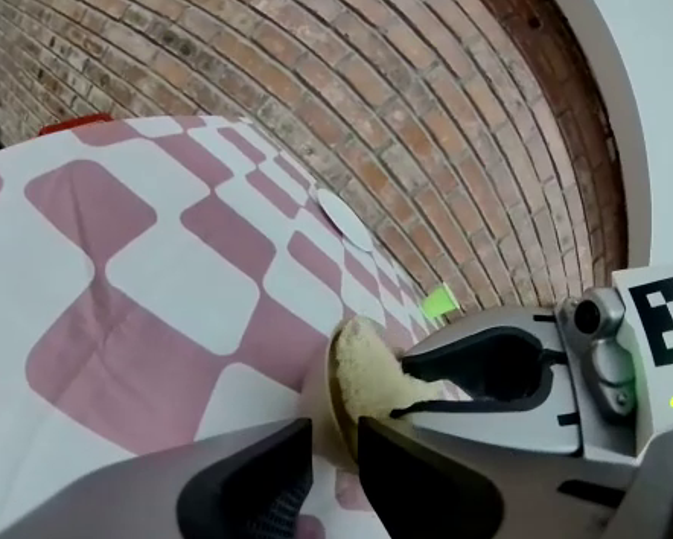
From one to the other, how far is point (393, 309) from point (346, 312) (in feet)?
0.510

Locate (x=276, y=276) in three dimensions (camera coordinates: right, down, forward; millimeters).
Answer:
(-54, 6, 206)

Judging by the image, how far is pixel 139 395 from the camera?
0.076 meters

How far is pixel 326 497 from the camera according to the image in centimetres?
10.2

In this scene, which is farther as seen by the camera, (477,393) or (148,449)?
(477,393)

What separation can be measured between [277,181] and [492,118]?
0.479 m

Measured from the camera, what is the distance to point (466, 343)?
133mm

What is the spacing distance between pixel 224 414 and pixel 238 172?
0.269 metres

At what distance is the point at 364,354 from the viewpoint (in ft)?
0.426

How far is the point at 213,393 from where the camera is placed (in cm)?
10.3

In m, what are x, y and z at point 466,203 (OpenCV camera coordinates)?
(0.314, -0.169, 0.521)

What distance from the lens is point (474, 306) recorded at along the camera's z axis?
67.9 centimetres

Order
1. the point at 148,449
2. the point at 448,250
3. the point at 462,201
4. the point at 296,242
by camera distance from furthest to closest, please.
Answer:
the point at 448,250
the point at 462,201
the point at 296,242
the point at 148,449

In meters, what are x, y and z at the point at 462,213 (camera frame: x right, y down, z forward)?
(0.309, -0.146, 0.536)

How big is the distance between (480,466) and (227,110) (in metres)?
0.636

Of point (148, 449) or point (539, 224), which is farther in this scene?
point (539, 224)

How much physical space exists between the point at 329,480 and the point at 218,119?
1.589 feet

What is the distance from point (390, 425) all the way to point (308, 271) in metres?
0.190

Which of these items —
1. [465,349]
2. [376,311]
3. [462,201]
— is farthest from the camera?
[462,201]

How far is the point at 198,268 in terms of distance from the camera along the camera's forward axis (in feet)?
0.484

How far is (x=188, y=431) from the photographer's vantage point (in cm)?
8.1

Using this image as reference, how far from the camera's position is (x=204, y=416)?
0.301 feet
